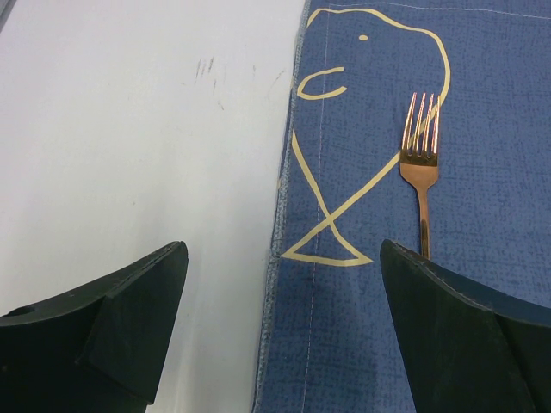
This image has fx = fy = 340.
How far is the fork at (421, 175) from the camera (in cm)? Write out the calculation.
True size ≈ 2.3 cm
Opposite edges: (401, 175), (437, 176)
Size in the image = √((437 - 401)² + (176 - 175)²) = 36 px
Distance from the camera = focal length × true size / size in the image = 340 × 2.3 / 36 = 21.7 cm
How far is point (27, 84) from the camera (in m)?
0.238
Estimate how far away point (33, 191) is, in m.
0.204
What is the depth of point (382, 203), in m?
0.200
